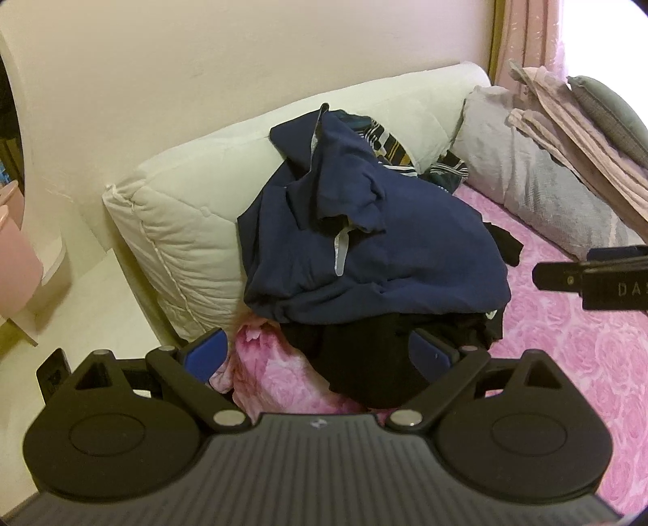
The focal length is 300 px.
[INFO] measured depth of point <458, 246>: 456 millimetres.
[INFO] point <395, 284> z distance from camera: 438 millimetres.
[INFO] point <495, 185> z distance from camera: 692 millimetres.
